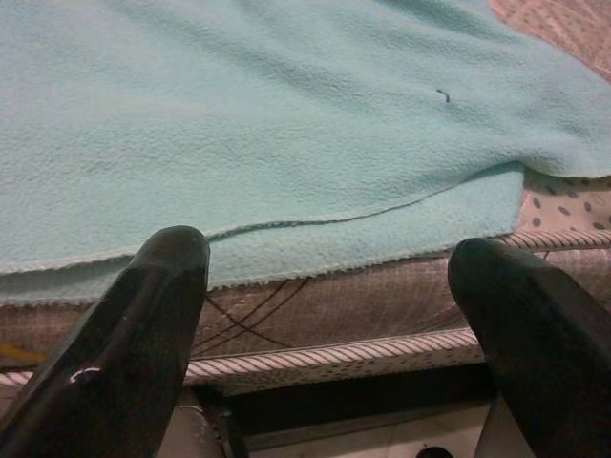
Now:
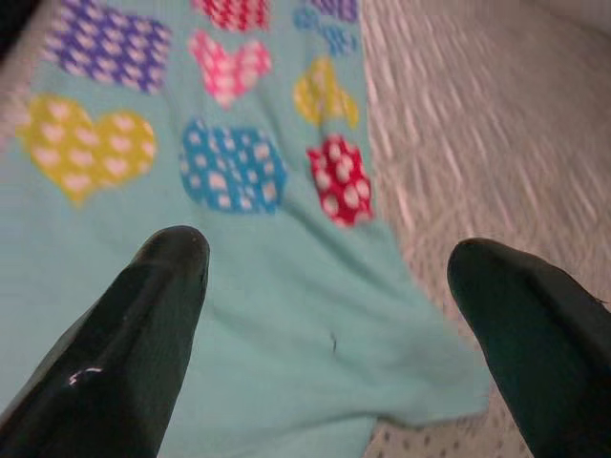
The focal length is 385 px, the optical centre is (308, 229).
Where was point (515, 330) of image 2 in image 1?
on the gripper
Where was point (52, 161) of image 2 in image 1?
out of view
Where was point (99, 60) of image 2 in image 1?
out of view
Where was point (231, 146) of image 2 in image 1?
out of view
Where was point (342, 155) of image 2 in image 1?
out of view
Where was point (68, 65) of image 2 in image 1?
out of view
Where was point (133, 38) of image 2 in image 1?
out of view
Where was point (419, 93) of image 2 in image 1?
out of view
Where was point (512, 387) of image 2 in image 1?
on the gripper
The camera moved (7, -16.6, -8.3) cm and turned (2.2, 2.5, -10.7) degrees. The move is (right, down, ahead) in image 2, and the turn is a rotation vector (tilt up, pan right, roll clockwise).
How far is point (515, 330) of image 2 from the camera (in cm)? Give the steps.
Same point in image 1: it moves with the camera, so can't triangulate
Depth by eye ≈ 7.7 cm
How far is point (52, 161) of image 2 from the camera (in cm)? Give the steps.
Same point in image 1: out of view, so can't triangulate
Depth by eye ≈ 35.1 cm
